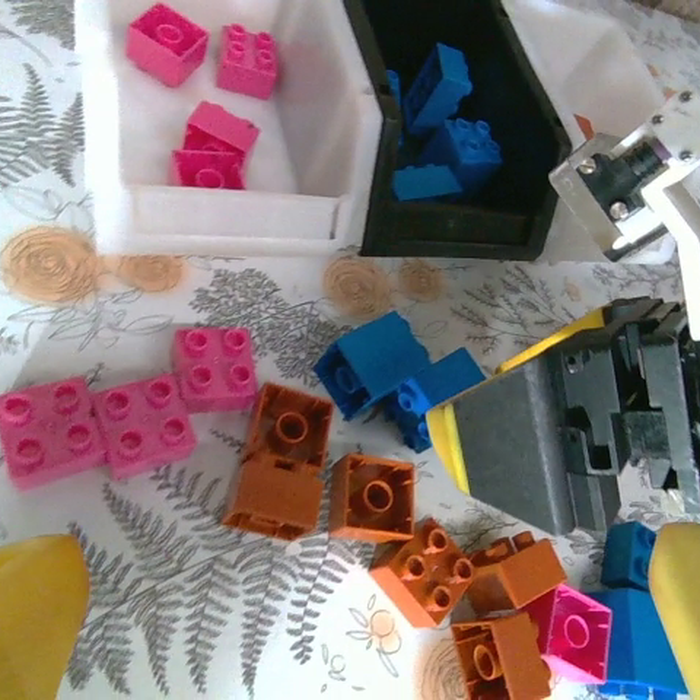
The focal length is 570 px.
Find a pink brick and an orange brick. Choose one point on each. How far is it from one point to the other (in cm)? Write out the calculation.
Pink brick: pixel (48, 430), depth ~ 20.0 cm
Orange brick: pixel (372, 487), depth ~ 24.3 cm
Gap in the image plane ~ 12.0 cm
Depth gap = 24.3 - 20.0 = 4.3 cm
Total distance = sqrt(gap in the image plane**2 + depth gap**2) = sqrt(12.0**2 + 4.3**2) = 12.7 cm
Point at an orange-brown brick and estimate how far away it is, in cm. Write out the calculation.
Position in the image: (425, 575)
Edge pixels: (393, 601), (457, 548)
Size in the image = sqrt((457 - 393)**2 + (601 - 548)**2) = 83 px
Actual size ~ 3.5 cm
Depth = focal length * actual size / size in the image = 570 * 3.5 / 83 = 24.0 cm
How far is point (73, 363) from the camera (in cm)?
23.3
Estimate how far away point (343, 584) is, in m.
0.238
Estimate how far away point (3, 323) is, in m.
0.229
